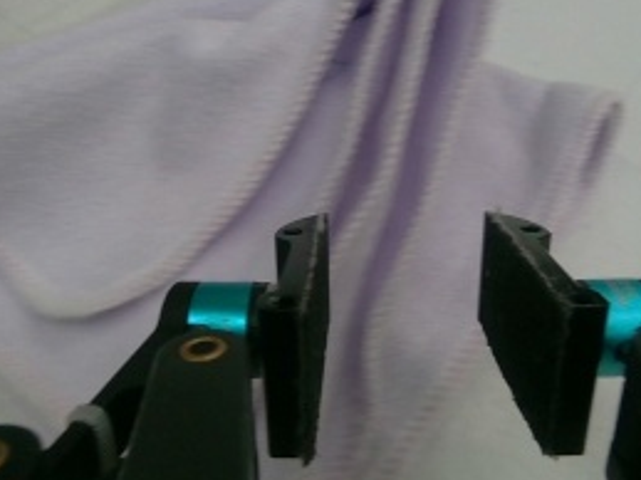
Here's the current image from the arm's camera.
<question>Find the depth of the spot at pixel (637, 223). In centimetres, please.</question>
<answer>16.9 centimetres.</answer>
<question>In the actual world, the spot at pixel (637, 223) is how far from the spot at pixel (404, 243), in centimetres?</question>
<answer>7.6 centimetres.</answer>
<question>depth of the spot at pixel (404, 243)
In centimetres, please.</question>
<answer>17.4 centimetres.</answer>
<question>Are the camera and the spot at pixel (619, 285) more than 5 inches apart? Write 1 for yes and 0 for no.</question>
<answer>0</answer>
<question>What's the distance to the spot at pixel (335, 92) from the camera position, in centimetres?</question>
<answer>20.6 centimetres.</answer>
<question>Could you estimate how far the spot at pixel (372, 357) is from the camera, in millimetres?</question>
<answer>152 millimetres.</answer>
